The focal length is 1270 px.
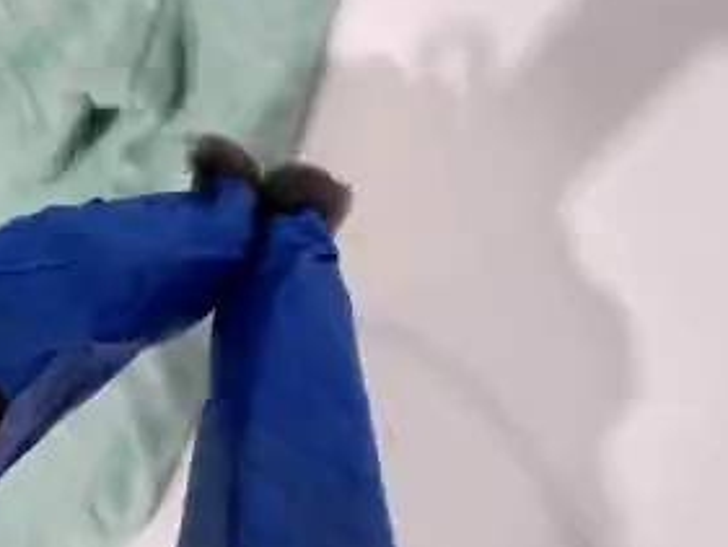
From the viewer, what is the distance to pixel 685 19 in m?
0.188

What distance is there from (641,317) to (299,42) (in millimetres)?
72

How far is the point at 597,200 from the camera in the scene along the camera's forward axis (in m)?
0.193

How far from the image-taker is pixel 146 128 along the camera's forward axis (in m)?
0.225

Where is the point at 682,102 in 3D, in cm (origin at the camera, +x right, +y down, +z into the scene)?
(4.5, -2.4, 18.8)

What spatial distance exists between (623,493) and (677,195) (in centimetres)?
4.4

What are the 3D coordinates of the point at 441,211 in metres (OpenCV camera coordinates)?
(0.012, -0.010, 0.203)

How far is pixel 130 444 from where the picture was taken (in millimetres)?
235

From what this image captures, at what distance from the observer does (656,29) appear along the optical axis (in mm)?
190

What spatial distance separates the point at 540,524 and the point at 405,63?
7.5 centimetres

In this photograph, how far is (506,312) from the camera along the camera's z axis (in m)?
0.198

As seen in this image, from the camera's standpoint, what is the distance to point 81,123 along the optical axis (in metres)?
0.228

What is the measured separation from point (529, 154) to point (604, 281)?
0.88 inches

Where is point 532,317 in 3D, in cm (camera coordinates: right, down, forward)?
(2.5, 0.7, 19.6)

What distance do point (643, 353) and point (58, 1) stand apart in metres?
0.124

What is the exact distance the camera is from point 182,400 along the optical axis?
22.8 cm

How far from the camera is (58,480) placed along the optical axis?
24.6cm
